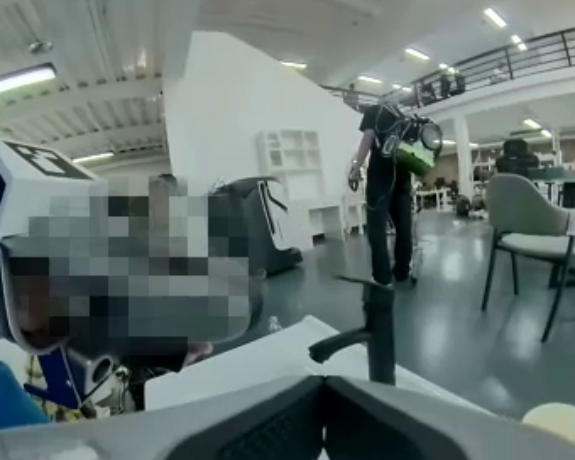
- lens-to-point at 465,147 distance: 4.69 metres
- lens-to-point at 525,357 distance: 0.74 metres
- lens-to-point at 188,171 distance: 2.86 metres
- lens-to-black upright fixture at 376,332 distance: 0.29 metres
